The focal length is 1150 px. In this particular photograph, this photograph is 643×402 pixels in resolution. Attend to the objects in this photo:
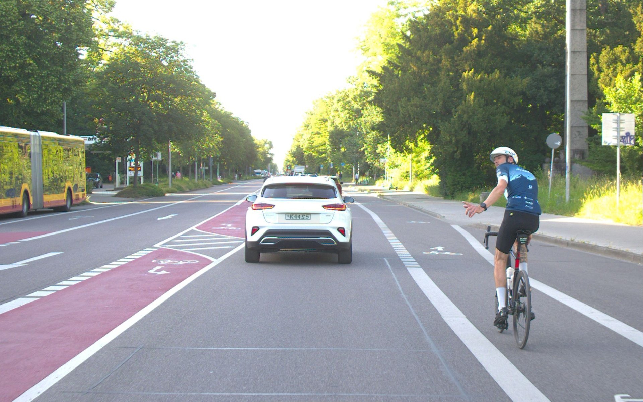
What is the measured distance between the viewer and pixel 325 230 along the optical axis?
18.2 meters

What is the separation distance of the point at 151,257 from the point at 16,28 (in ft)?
125

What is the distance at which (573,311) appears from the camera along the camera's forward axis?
13.2 meters

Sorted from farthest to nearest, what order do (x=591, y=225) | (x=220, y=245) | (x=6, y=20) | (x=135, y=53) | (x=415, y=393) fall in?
(x=135, y=53) → (x=6, y=20) → (x=591, y=225) → (x=220, y=245) → (x=415, y=393)

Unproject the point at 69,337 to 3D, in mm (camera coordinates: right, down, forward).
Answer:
(-2310, 1292, 10593)

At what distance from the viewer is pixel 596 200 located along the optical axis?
130 feet

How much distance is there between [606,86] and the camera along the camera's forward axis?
2365 inches

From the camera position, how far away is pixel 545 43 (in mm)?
64414

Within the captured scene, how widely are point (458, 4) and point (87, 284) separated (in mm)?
52407

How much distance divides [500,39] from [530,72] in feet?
8.12

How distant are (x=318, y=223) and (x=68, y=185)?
30.5 meters

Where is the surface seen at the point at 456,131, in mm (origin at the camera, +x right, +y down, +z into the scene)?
(7112, -3385, 59594)

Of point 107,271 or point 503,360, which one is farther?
point 107,271

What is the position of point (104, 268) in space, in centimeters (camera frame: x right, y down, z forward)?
(-339, 112, 1808)

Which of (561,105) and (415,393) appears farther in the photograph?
(561,105)

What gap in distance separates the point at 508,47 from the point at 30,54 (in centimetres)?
2629

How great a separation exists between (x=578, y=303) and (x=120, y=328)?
5.82m

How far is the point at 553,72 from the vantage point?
203 feet

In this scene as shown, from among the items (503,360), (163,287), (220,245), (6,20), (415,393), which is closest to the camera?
(415,393)

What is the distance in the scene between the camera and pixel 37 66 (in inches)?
2131

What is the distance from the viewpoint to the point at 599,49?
6095 centimetres

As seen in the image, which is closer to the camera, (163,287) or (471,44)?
(163,287)

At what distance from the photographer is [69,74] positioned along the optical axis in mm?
55189
